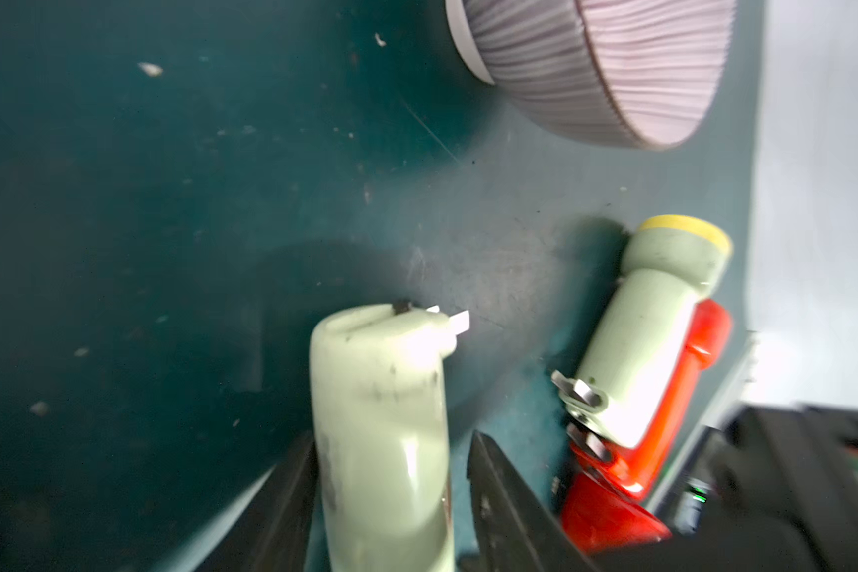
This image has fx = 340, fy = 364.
1. Please give the horizontal and the vertical move that line up the jaws with the striped bowl seen at column 603, row 53.
right 1.7in; up 3.7in
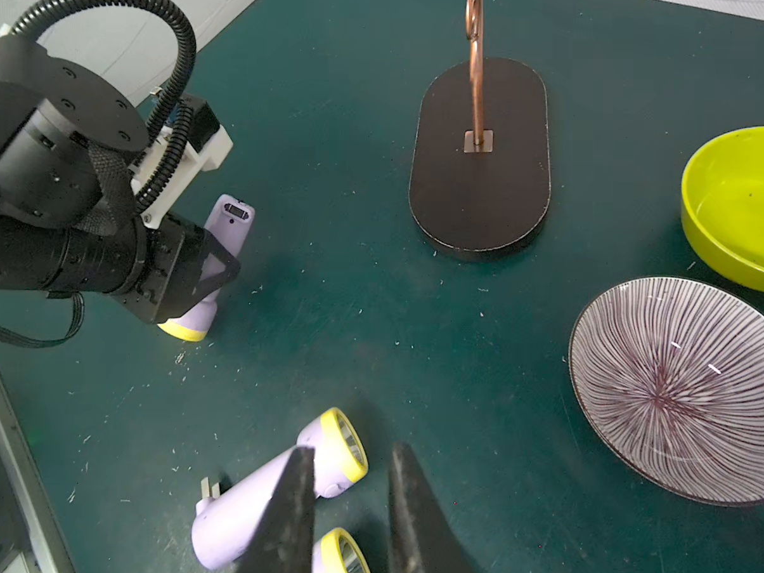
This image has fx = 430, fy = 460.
2. Please give the horizontal and the vertical move that line up the jaws with the lavender flashlight seen at column 229, row 515.
left 3.1in; down 7.8in
